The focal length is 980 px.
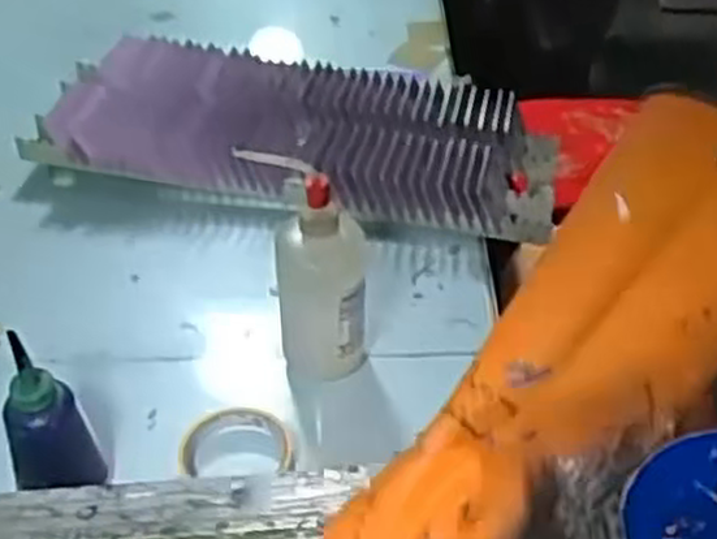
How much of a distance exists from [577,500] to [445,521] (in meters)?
0.071

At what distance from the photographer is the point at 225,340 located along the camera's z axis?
890 mm

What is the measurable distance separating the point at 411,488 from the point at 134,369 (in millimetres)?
530

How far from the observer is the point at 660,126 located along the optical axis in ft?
1.283

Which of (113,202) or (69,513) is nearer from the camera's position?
(69,513)

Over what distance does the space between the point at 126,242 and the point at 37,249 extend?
8.7 cm

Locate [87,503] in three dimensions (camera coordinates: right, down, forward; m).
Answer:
(-0.159, 0.137, 0.584)

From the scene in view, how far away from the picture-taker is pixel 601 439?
40.7cm

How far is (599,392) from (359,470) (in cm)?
22.0

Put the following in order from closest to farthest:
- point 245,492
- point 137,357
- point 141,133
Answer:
1. point 245,492
2. point 137,357
3. point 141,133

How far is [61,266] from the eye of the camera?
0.965 m

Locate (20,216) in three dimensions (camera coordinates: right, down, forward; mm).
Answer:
(-350, -55, 1023)

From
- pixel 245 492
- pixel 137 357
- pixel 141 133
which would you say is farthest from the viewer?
pixel 141 133

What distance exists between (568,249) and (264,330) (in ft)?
1.742

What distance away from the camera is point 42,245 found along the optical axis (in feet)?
3.266

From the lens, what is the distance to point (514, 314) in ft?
1.317

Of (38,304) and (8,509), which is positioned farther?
(38,304)

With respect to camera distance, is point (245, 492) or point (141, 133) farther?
point (141, 133)

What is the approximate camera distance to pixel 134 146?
3.255ft

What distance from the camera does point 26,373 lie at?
2.236 ft

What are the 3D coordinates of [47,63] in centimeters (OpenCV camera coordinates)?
(-36.2, -24.0, 114.2)

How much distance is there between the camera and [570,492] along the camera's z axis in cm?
40.9

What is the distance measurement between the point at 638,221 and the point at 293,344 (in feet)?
1.581
